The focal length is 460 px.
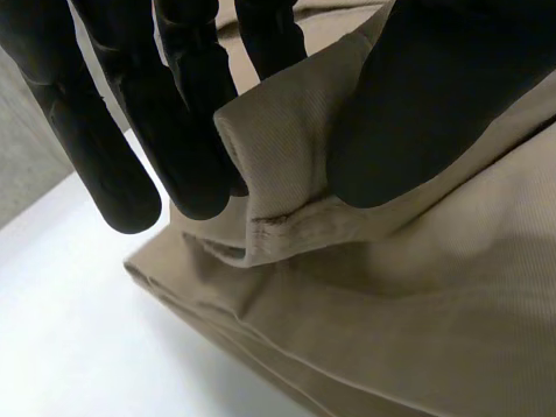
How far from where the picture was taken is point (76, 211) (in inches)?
20.01

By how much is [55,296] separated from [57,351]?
0.070m

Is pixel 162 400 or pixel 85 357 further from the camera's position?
pixel 85 357

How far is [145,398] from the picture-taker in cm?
27.9

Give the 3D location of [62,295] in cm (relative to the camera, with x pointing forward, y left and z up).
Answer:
(39.4, 19.2, -7.7)

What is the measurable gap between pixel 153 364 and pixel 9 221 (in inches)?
15.51

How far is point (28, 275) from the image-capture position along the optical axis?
1.438 feet

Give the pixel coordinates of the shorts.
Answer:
(437, 291)

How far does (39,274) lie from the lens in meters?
0.433

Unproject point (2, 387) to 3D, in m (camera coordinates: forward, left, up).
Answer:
(0.332, 0.210, -0.137)

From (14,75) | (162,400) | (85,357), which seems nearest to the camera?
(162,400)

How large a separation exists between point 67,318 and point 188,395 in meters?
0.158

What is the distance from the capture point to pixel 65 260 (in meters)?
0.434

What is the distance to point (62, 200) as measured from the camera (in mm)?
551

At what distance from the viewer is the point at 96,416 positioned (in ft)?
0.927

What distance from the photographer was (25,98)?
56.5cm

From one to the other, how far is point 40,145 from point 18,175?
0.049m
